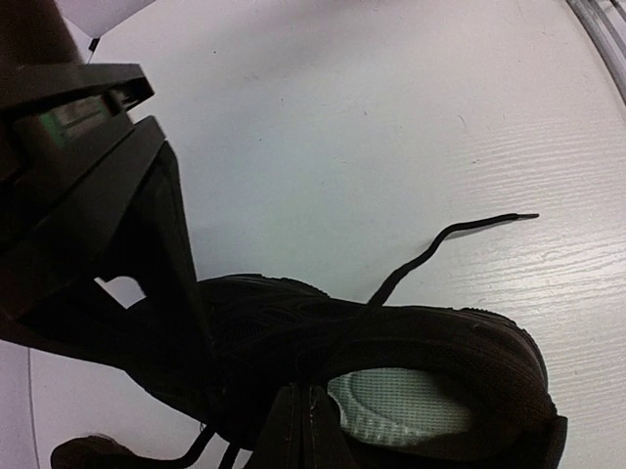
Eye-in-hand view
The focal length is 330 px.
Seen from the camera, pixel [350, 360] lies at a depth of 0.117 m.
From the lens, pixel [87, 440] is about 0.239 m away.
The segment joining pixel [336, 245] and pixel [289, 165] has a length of 0.076 m.
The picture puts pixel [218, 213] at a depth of 0.270 m.
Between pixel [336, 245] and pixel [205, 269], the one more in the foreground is pixel [336, 245].
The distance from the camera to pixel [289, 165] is 0.257 m.
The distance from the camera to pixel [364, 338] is 0.119 m.
